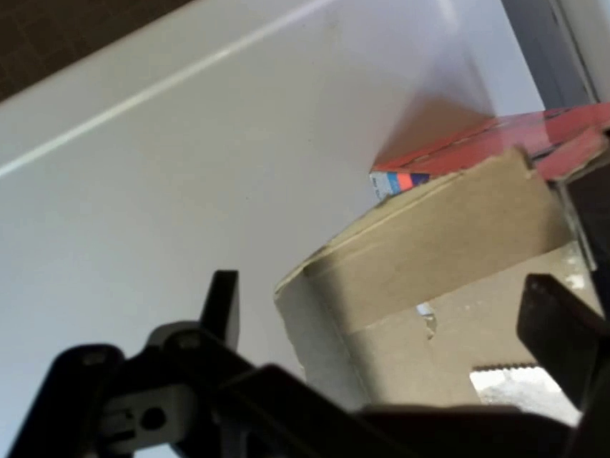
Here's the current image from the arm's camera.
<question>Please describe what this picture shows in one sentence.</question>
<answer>The picture shows a black robotic gripper above a smooth white surface, with an open brown cardboard container and a red box on the right.</answer>
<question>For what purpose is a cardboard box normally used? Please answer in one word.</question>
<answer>Storage</answer>
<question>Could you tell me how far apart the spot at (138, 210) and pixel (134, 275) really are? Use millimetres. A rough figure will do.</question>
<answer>46</answer>
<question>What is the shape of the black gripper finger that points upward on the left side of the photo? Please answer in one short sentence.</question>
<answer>It is narrow and elongated, with straight sides.</answer>
